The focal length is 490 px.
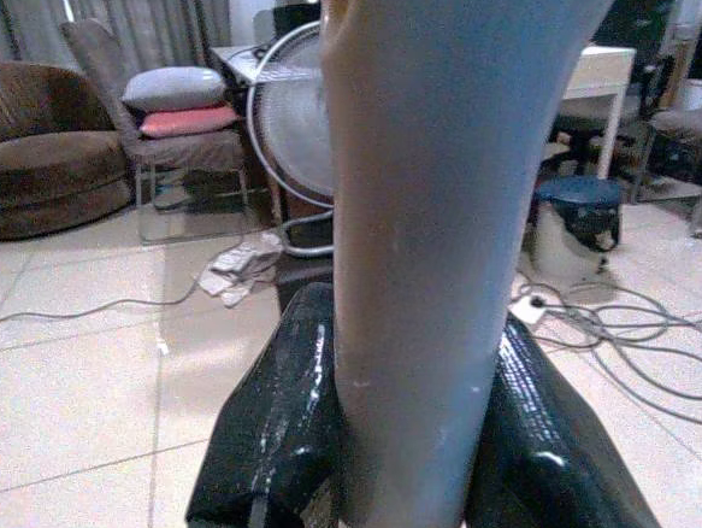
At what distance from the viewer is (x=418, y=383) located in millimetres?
58

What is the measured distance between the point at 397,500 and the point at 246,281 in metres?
1.535

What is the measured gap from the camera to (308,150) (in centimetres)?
110.3

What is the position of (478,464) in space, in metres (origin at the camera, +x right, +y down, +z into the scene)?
(0.017, 0.027, 0.065)

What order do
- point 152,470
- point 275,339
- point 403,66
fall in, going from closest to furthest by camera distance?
point 403,66
point 275,339
point 152,470

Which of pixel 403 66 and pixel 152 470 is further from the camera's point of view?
pixel 152 470

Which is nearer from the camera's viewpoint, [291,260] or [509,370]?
[509,370]

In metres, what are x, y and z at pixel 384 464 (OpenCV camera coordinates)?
(0.004, 0.026, 0.064)

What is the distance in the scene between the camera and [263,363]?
7.1 centimetres

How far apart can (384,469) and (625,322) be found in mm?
1452

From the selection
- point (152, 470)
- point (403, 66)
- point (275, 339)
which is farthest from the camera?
point (152, 470)

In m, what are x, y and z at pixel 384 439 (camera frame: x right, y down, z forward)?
(0.004, 0.023, 0.063)

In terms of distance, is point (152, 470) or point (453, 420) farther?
point (152, 470)

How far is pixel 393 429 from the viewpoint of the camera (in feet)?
0.203

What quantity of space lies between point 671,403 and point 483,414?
1.249 m

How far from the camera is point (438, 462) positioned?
61mm

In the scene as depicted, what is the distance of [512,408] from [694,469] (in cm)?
114.5

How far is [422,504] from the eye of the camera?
0.211 ft

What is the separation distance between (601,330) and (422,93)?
4.619ft

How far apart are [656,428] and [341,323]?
3.928ft

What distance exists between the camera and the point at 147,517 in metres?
0.905

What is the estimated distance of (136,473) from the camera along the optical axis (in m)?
0.983

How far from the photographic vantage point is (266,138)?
1.093 m
